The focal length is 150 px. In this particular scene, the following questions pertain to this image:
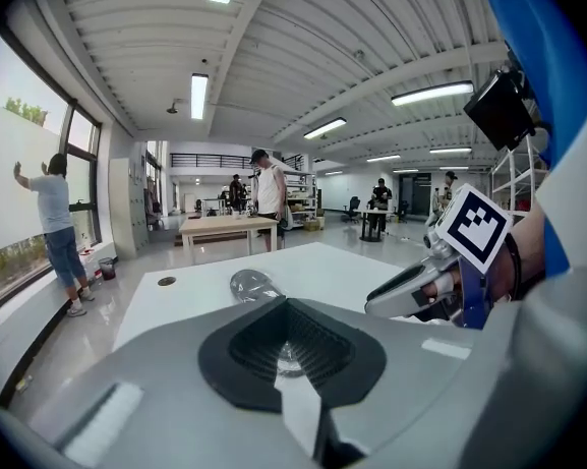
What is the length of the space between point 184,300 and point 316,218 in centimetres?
492.8

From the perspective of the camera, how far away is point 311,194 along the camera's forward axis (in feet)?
16.491

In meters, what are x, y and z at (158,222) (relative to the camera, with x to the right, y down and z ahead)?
(-3.943, -0.305, 3.543)

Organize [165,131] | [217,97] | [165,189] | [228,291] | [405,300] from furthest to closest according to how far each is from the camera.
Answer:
[165,189] > [165,131] > [217,97] > [228,291] > [405,300]

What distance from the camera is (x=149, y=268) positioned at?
1846 millimetres

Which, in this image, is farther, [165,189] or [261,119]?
[165,189]

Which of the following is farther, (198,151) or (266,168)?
(198,151)

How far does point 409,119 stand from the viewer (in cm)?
254.3

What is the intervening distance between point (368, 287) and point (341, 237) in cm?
383.3

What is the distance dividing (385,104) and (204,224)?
12.315ft

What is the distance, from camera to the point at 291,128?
3419 mm

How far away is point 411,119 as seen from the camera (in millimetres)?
2519

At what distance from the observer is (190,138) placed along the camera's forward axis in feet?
9.945

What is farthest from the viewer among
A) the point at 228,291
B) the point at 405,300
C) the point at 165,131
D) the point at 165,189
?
the point at 165,189

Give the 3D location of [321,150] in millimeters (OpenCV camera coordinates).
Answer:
(1052, -3016, 5006)

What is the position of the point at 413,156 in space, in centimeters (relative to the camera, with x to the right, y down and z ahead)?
(466.2, -291.8, 465.7)

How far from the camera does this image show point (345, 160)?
531.4 centimetres

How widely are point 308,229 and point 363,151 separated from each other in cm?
351.6

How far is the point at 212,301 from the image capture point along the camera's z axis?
33.6 cm

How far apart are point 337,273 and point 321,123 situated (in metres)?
4.110

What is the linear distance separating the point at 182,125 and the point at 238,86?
6.660 ft

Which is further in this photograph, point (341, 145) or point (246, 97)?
point (341, 145)

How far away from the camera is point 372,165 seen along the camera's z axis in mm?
5418
